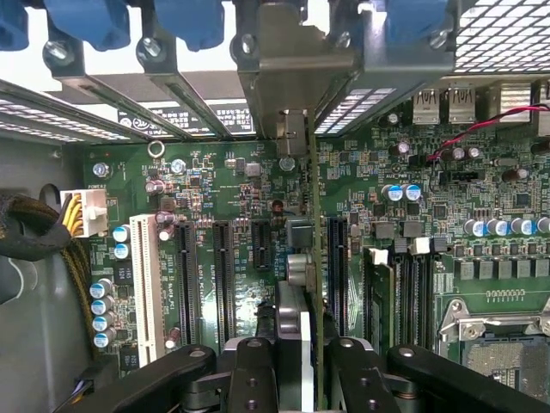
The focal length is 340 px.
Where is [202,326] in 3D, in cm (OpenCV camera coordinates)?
(-4.0, 6.4, 18.6)

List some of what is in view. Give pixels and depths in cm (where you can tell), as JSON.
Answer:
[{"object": "processor socket", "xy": [507, 345], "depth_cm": 18.8}, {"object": "gpu", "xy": [314, 258]}]

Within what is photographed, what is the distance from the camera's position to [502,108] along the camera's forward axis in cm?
15.4

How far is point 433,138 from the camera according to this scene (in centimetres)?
18.1

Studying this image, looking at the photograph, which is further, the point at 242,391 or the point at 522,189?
the point at 522,189

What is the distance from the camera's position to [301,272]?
130 mm

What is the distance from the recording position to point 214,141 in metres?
0.181

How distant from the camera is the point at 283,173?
0.600 ft

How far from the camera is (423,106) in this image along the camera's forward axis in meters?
0.165

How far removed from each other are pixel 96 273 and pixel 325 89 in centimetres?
15.9

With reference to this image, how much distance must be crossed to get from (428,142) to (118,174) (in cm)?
16.8

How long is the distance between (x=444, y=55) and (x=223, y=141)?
0.413ft

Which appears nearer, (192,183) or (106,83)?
(106,83)

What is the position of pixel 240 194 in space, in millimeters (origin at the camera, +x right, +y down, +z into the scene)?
(-18, -9, 183)

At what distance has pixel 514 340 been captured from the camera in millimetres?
188

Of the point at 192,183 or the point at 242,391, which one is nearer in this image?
the point at 242,391

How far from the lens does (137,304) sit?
17.4 centimetres
